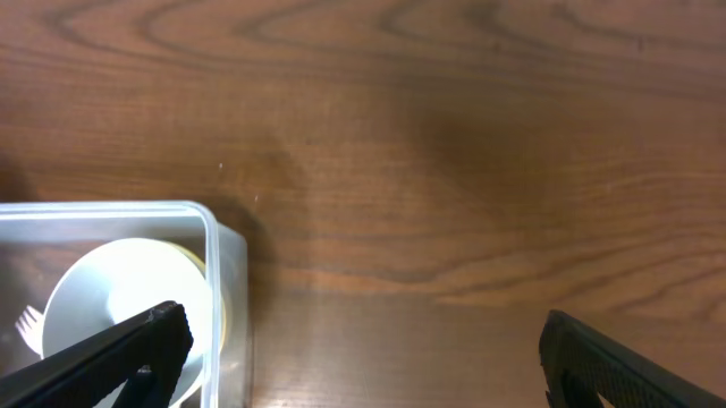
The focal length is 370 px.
### How much farther forward along the tool axis is the bowl near (119,296) than the fingertips (cm)?
15.3 centimetres more.

### Does the bowl near (119,296) appear on the left or right relative to the tool tip?
Confirmed: left.

